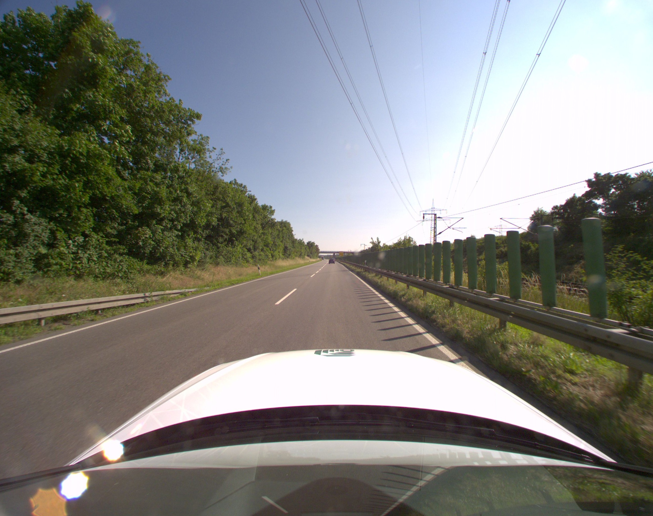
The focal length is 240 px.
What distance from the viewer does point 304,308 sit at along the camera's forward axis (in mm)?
7584

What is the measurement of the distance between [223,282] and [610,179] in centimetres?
4594

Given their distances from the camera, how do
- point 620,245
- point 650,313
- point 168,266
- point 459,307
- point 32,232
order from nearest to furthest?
point 650,313
point 459,307
point 32,232
point 168,266
point 620,245

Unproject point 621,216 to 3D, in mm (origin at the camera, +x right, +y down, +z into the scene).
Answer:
(36653, -5051, 30812)

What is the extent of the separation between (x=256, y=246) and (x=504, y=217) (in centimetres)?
3147

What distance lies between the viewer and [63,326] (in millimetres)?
5810

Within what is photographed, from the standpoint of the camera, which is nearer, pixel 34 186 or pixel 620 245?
pixel 34 186

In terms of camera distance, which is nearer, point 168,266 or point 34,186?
point 34,186

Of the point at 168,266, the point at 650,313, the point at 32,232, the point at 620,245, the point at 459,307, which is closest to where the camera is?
the point at 650,313

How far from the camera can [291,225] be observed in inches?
2541

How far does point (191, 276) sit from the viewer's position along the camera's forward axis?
645 inches

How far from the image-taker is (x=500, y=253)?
47.1 metres

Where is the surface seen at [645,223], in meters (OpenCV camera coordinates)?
(37.81, -3.89, 29.43)

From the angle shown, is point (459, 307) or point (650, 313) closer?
point (650, 313)

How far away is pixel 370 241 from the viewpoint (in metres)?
32.3

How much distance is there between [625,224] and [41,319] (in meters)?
51.1

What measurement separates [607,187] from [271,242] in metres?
45.1

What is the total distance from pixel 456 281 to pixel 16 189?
13717 millimetres

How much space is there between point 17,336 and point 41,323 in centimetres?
74

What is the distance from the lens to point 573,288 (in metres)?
6.50

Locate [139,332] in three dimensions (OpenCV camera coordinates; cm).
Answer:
(-413, 161, 526)

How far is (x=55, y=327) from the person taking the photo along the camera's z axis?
5694 millimetres

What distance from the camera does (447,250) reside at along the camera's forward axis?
699cm
